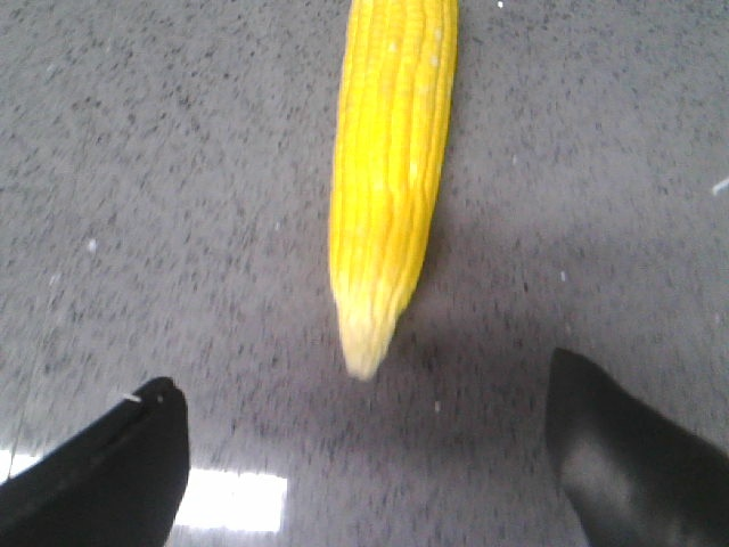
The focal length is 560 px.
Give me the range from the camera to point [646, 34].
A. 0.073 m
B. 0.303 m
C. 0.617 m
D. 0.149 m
B. 0.303 m

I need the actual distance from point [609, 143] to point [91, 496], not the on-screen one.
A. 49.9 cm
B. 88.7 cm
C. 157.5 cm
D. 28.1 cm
D. 28.1 cm

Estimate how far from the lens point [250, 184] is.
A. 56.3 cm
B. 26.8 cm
B. 26.8 cm

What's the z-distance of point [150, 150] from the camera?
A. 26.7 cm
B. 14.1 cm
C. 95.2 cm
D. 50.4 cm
A. 26.7 cm

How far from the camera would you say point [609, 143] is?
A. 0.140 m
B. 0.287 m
B. 0.287 m

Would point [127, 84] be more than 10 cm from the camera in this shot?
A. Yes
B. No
A. Yes

